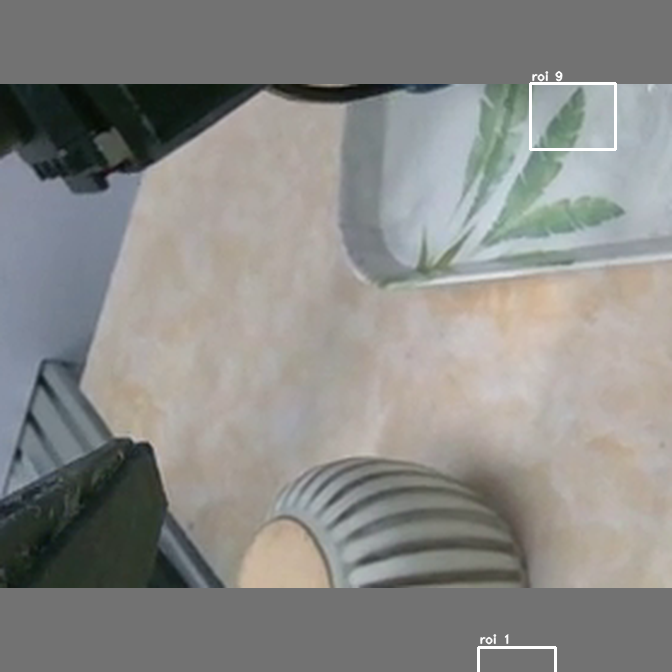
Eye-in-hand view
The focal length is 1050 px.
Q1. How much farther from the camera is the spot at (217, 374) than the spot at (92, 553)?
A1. 44.8 centimetres

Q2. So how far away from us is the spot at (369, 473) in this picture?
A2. 36.9 centimetres

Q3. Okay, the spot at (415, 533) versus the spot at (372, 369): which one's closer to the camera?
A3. The spot at (415, 533)

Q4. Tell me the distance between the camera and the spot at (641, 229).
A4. 34.4 centimetres

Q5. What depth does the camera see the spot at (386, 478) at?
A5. 36.4 centimetres

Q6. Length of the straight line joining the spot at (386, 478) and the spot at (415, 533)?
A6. 2.5 centimetres

